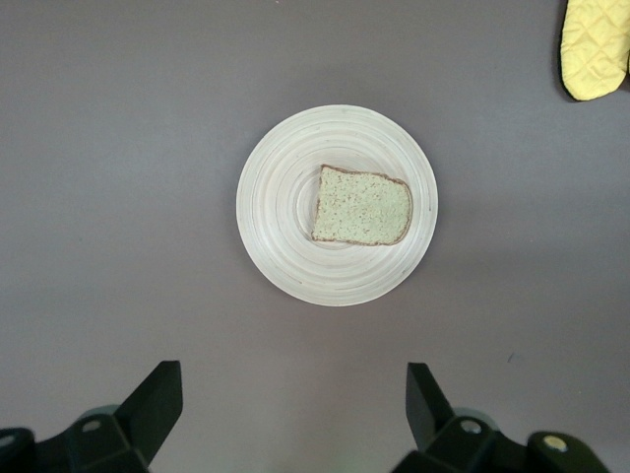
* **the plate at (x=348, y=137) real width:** 302 mm
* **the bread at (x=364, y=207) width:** 142 mm
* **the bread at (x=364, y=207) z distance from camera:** 578 mm
